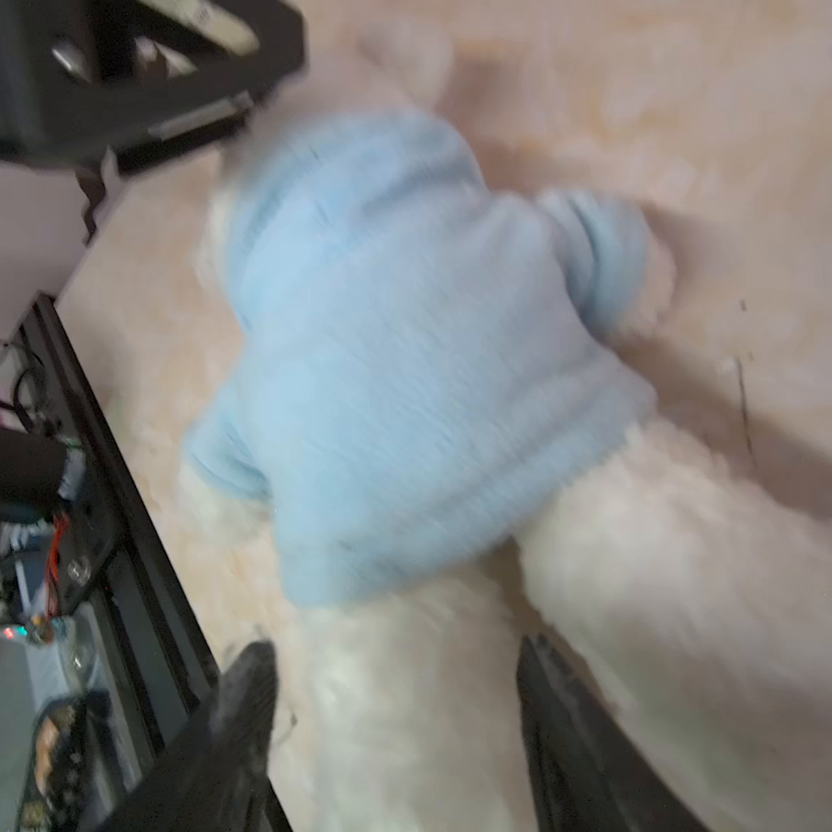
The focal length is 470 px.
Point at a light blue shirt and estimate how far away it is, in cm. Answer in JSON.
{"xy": [424, 394], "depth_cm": 11.8}
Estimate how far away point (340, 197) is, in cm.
14.1
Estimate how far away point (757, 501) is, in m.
0.106
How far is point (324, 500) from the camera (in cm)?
12.3
